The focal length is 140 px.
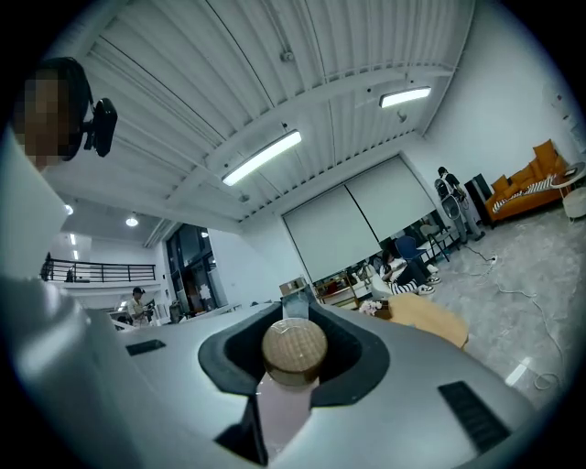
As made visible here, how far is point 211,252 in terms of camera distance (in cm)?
426.7

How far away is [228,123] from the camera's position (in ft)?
4.184

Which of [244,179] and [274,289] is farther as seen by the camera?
[274,289]

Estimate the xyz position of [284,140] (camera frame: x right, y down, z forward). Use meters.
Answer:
(-0.128, -1.152, 1.479)

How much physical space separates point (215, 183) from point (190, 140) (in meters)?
0.885

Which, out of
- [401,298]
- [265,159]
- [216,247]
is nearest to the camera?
[401,298]

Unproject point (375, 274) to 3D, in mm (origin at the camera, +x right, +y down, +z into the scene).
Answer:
(1611, 782, 2450)

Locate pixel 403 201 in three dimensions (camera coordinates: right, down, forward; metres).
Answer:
(2.529, -0.794, 2.670)

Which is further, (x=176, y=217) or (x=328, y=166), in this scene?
(x=328, y=166)

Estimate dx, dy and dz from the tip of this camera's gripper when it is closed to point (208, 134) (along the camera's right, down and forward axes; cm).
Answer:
(-103.5, -126.9, 116.6)

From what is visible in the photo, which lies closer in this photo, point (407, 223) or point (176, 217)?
point (176, 217)

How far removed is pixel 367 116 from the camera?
72.46 inches

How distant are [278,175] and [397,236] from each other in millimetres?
2889

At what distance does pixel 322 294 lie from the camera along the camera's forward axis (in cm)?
284.0

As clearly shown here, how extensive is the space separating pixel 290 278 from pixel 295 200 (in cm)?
184.7

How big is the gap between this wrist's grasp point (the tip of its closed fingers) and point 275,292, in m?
3.314

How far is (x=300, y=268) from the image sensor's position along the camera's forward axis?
3015 mm

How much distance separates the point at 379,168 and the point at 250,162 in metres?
3.099

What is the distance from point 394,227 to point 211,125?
12.125 feet

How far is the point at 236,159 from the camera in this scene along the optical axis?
183.1cm

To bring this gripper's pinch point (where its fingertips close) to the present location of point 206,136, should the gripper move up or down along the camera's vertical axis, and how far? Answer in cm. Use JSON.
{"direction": "up", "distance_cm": 125.4}

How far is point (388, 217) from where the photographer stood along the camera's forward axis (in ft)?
9.013

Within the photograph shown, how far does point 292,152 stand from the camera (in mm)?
2175

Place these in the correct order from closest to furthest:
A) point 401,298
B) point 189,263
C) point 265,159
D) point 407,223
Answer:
point 401,298
point 265,159
point 407,223
point 189,263

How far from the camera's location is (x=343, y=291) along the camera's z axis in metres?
2.589

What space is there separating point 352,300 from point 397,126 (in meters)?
3.993

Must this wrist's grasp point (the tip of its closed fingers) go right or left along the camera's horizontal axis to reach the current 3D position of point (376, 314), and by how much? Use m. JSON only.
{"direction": "right", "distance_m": 0.665}
